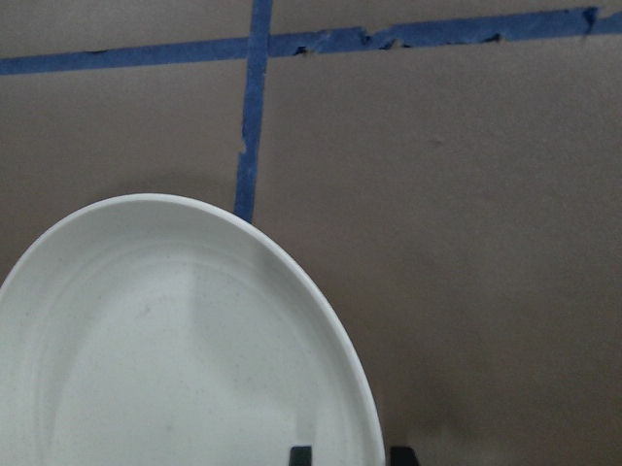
For this image, determine the depth of the spot at (328, 191).
Answer: 0.181m.
which is nearer, the spot at (417, 149) or the spot at (167, 116)
Answer: The spot at (417, 149).
Which has the larger depth value, the spot at (427, 92) or the spot at (83, 186)?
Answer: The spot at (83, 186).
depth from camera for the spot at (56, 302)
Answer: 0.215m.
Estimate how far the spot at (417, 149) lies from the spot at (83, 186) in the physical scene.
Answer: 0.167m.
Find the distance between the spot at (218, 363) and the camera.
Answer: 0.190m.
